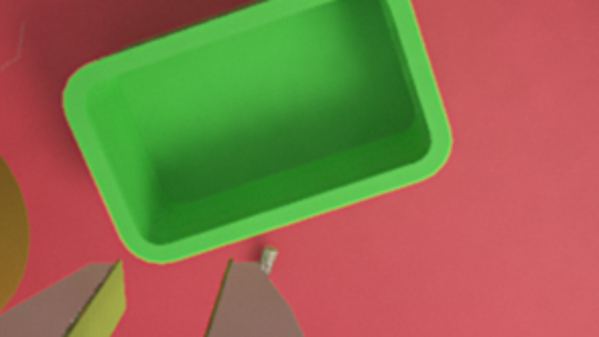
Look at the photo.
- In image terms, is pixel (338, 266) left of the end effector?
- Nope.
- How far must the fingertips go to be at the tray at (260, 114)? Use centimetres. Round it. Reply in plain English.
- The Euclidean distance from the gripper fingertips to the tray at (260, 114) is 10cm.
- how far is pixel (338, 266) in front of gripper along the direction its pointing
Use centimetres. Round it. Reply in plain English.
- Measured along the approach axis, the fingertips are short of pixel (338, 266) by 11cm.
